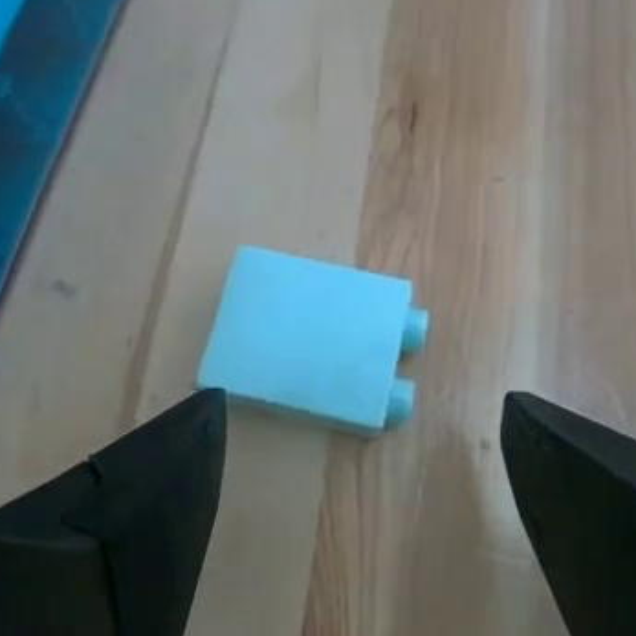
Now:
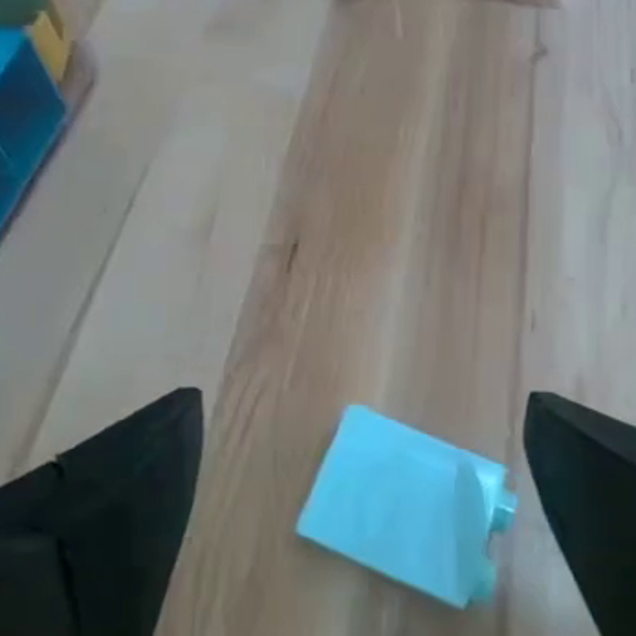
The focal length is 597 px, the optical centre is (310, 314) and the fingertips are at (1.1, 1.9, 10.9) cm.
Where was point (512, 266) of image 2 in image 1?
out of view
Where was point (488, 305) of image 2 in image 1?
out of view
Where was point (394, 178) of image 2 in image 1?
[516, 30]
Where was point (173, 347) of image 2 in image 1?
[296, 214]
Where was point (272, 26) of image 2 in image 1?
out of view
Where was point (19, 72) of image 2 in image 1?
out of view
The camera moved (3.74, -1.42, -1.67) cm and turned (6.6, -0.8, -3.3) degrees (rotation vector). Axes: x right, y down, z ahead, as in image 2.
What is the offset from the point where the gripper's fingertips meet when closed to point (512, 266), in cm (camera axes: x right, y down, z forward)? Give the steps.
Same point in image 1: out of view, so can't triangulate
Depth ≈ 17.5 cm
Right of the camera = (x − centre x) × depth ÷ focal length = (512 − 310) × 17.5 ÷ 597 = 5.9 cm
Down from the camera = (y − centre y) × depth ÷ focal length = (266 − 314) × 17.5 ÷ 597 = -1.4 cm
From the fingertips = (right, down, depth) − fingertips = (5.9, -1.4, 17.5) − (1.1, 1.9, 10.9) = (4.8, -3.3, 6.6) cm
Would closing now pinch that exact spot? no
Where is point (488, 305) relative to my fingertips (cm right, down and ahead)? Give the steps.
Same point in image 1: out of view, so can't triangulate
Depth ≈ 16.9 cm
Right of the camera = (x − centre x) × depth ÷ focal length = (488 − 310) × 16.9 ÷ 597 = 5.0 cm
Down from the camera = (y − centre y) × depth ÷ focal length = (305 − 314) × 16.9 ÷ 597 = -0.3 cm
From the fingertips = (right, down, depth) − fingertips = (5.0, -0.3, 16.9) − (1.1, 1.9, 10.9) = (3.9, -2.2, 6.0) cm
Would closing now pinch that exact spot? no
